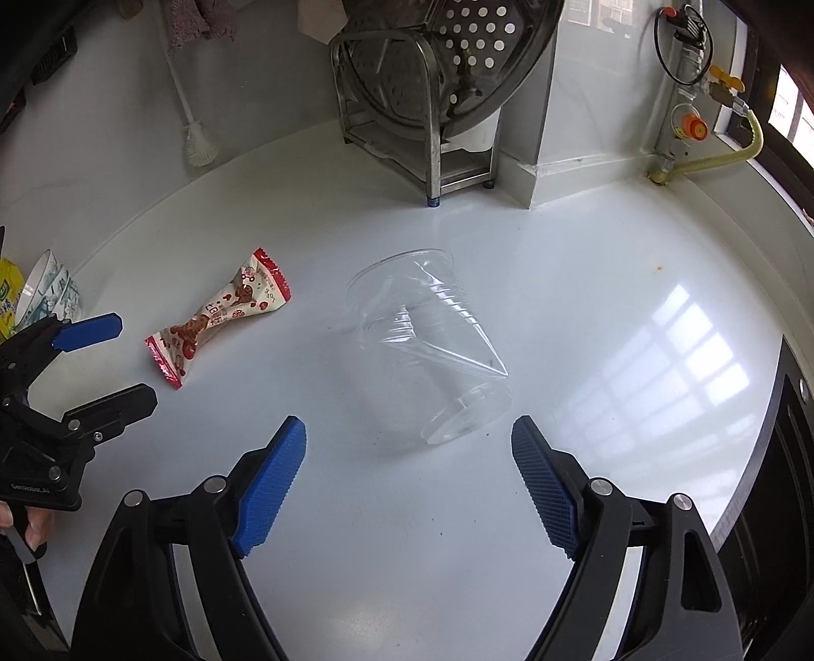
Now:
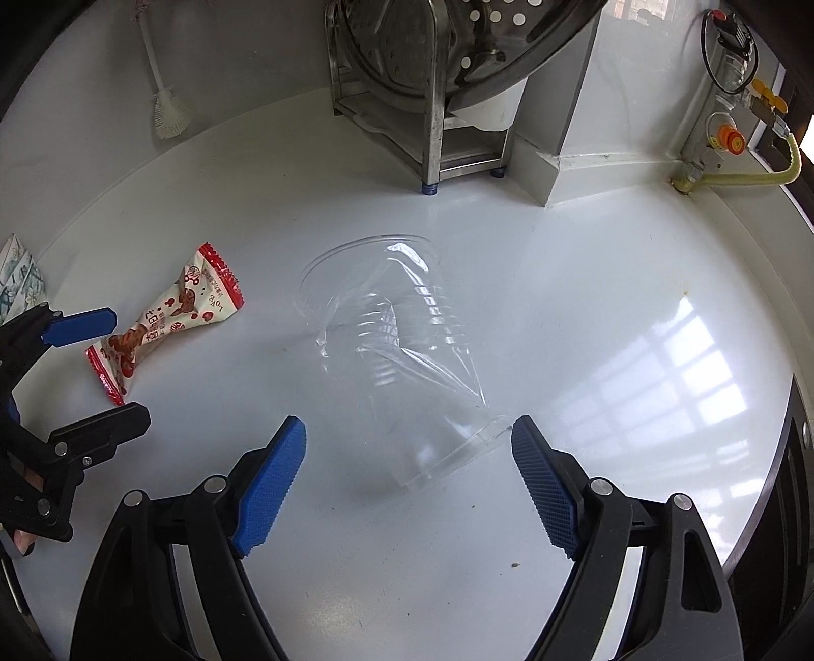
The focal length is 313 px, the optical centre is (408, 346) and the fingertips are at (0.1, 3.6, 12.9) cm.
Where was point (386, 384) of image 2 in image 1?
[414, 369]
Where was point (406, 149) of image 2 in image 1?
[412, 170]
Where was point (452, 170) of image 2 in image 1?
[451, 185]
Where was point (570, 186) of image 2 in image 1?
[549, 189]
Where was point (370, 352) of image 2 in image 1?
[399, 345]
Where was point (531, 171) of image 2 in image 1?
[515, 180]
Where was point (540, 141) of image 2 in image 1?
[520, 154]
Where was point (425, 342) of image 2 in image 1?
[446, 338]
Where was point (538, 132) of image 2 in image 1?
[518, 147]
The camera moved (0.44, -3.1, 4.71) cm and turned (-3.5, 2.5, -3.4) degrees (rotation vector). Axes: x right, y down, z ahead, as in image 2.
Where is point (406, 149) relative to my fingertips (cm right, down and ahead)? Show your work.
In image 1: (412, 170)
Lens distortion: too large to triangulate
Depth by eye ≈ 21.5 cm
Right of the camera ≈ -0.2 cm
Down from the camera ≈ -15.8 cm
From the fingertips = (right, down, depth) - fingertips = (-0.2, -15.8, 21.5) - (0.1, 3.6, 12.9) = (-0.3, -19.4, 8.6) cm
Is that point where the fingertips would close? no
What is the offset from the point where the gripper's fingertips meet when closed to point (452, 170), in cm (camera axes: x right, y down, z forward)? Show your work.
In image 1: (451, 185)
Lens distortion: too large to triangulate
Depth by eye ≈ 20.9 cm
Right of the camera ≈ 3.3 cm
Down from the camera ≈ -13.4 cm
From the fingertips = (right, down, depth) - fingertips = (3.3, -13.4, 20.9) - (0.1, 3.6, 12.9) = (3.2, -17.0, 8.0) cm
Is that point where the fingertips would close? no
